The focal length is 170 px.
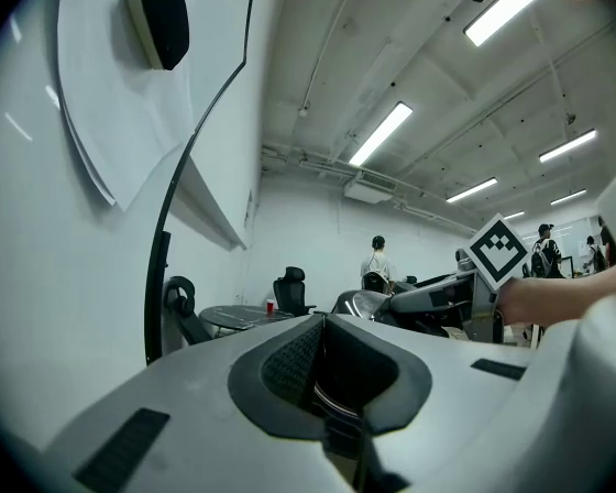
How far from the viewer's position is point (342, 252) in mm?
3314

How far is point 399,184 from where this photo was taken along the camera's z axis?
3448 mm

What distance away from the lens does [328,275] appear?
3159 mm

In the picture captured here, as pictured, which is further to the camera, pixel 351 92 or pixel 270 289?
pixel 270 289

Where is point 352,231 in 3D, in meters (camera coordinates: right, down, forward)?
(0.951, -0.314, 3.451)

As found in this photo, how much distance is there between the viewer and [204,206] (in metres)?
0.987

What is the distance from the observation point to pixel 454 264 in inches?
167.47

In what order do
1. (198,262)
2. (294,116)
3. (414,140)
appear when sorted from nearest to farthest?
1. (198,262)
2. (294,116)
3. (414,140)

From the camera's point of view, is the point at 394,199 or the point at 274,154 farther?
the point at 394,199

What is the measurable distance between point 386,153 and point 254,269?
3.214m

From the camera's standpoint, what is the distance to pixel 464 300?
0.481 ft

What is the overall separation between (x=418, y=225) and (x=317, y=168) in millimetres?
3242

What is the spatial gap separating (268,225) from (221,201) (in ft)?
6.621

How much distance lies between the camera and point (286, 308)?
6.343 ft

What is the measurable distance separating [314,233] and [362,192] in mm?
1313

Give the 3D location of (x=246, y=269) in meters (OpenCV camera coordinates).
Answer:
(-1.046, 0.392, 2.783)

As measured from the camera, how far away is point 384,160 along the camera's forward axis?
2.842m

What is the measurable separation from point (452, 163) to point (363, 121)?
8.011 ft

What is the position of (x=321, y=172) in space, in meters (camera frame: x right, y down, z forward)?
(0.264, -1.491, 3.126)

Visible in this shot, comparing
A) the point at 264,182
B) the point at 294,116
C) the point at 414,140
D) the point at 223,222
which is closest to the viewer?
the point at 223,222

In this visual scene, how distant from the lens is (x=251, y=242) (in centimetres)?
288.3

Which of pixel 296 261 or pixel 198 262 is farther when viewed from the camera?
pixel 296 261

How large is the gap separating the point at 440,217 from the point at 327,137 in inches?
141.81
